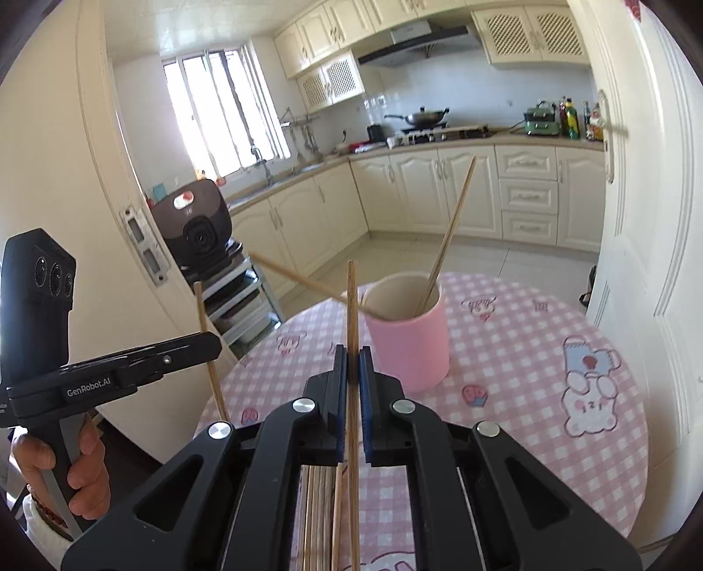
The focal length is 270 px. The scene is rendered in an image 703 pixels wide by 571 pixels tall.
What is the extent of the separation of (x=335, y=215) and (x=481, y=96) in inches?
61.41

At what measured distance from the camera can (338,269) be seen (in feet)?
6.98

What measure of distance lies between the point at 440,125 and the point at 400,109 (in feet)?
1.62

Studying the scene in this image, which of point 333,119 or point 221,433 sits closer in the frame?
point 221,433

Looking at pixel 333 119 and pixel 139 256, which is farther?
pixel 333 119

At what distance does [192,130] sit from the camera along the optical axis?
1664 millimetres

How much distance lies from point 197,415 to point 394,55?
7.335 feet

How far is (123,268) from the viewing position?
0.31 meters

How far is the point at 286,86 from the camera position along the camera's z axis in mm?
2083

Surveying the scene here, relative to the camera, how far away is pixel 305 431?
0.07m

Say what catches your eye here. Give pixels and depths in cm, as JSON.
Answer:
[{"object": "round table", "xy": [527, 351], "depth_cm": 26.6}, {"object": "pink cup", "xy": [408, 346], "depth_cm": 23.9}, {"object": "black appliance", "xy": [193, 224], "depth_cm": 75.9}]

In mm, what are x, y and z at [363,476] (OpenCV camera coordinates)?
(13, 181, 212)

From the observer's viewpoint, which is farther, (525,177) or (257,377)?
(525,177)

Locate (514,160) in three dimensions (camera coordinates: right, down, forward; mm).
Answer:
(995, -759, 1300)

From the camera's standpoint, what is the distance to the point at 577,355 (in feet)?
0.74

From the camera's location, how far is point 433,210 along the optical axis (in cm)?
191.1

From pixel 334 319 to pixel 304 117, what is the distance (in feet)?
8.51

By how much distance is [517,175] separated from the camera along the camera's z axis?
4.402ft
